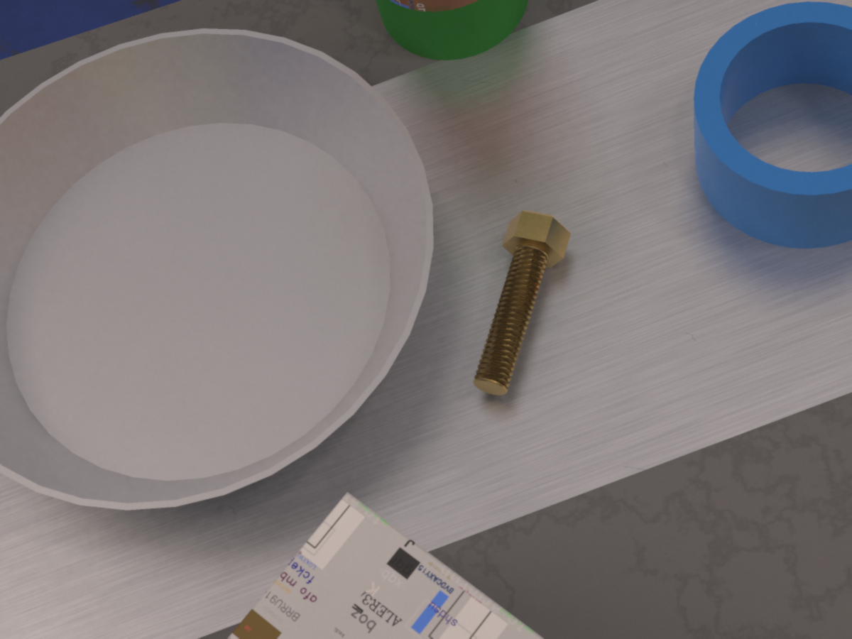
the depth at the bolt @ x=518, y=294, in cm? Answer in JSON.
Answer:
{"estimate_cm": 67.3}
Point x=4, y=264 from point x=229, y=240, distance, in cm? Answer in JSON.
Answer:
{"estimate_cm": 11.0}
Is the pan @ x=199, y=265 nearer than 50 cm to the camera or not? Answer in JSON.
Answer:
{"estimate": false}
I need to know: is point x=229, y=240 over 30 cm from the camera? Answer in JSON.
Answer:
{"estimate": true}
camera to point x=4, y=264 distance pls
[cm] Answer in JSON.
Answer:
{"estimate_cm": 73.6}
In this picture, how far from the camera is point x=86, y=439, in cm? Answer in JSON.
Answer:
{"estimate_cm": 69.5}
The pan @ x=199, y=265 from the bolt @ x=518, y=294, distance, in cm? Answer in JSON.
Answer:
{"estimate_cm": 15.7}
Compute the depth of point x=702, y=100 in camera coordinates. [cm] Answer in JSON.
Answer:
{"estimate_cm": 66.6}
